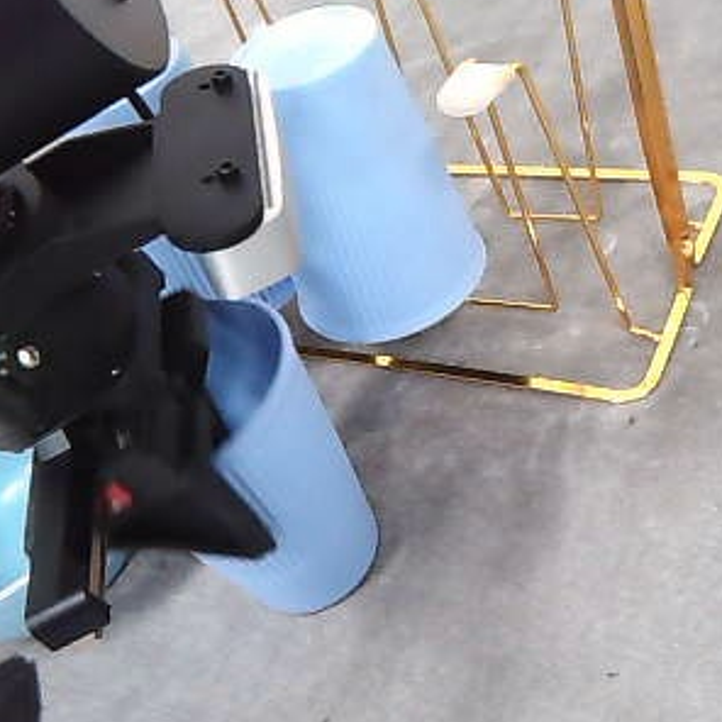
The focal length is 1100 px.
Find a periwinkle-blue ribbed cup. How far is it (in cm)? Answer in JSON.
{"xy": [389, 240], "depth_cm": 41.6}
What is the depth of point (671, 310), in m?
0.451
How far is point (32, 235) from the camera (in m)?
0.265
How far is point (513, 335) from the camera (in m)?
0.477
